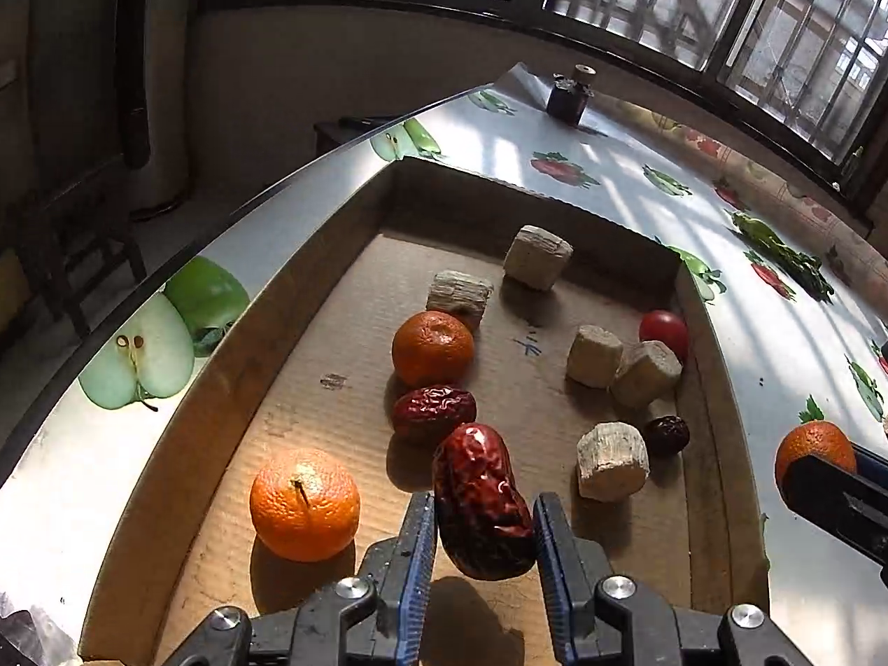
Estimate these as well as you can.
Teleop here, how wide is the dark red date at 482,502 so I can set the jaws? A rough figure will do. 0.02 m
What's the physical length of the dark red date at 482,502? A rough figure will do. 0.04 m
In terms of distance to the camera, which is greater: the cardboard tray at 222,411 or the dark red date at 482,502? The cardboard tray
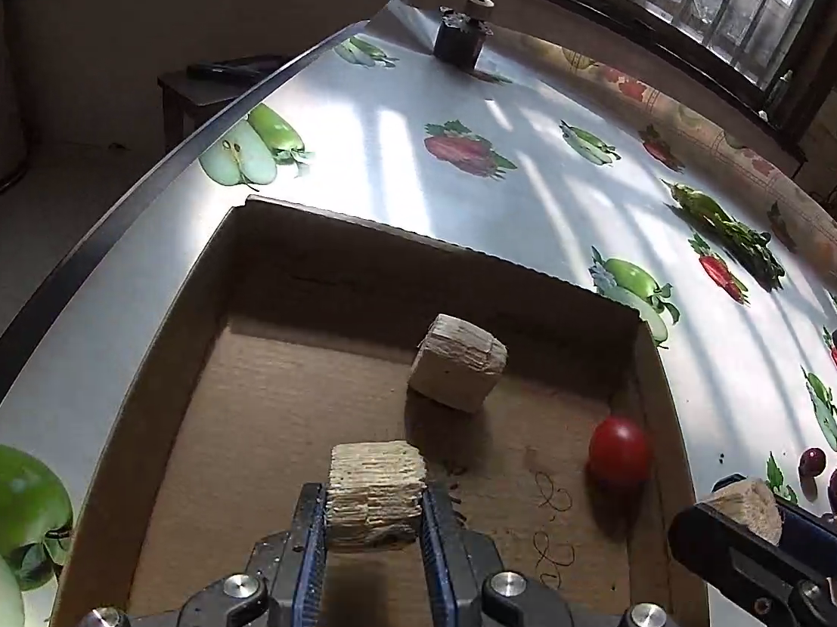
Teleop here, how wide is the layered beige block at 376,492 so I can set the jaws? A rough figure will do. 0.02 m
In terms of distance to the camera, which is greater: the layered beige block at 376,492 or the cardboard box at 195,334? The cardboard box
